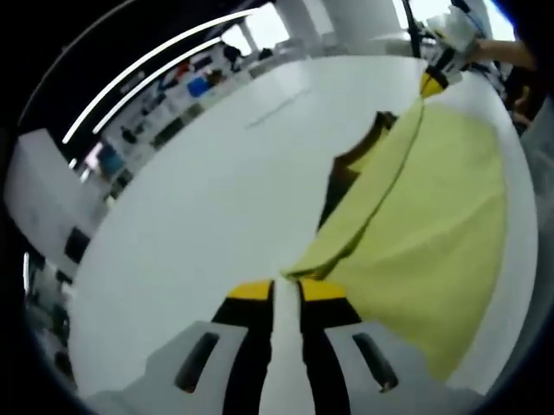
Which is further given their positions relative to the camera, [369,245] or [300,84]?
[300,84]

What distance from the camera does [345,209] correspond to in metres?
0.161

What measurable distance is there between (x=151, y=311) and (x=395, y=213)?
33.2 cm

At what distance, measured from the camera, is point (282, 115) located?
39.1 cm

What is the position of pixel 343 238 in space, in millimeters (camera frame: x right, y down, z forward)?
(49, 30, 146)

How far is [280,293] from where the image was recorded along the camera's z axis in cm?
15.2

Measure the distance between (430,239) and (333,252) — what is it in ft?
0.300

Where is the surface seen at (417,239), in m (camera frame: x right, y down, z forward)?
(0.117, 0.033, 0.128)

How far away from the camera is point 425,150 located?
0.588 feet

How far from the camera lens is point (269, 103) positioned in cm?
48.3

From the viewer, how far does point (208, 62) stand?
3.729m

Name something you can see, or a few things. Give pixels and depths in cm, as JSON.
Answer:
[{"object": "white table", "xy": [199, 216], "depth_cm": 26.8}]

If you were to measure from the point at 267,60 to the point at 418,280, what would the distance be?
2.859m

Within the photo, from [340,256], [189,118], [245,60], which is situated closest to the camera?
[340,256]

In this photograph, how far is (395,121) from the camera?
21.8cm

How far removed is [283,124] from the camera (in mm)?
356

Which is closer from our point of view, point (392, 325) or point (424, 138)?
point (392, 325)

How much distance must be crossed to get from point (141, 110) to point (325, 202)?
6144mm
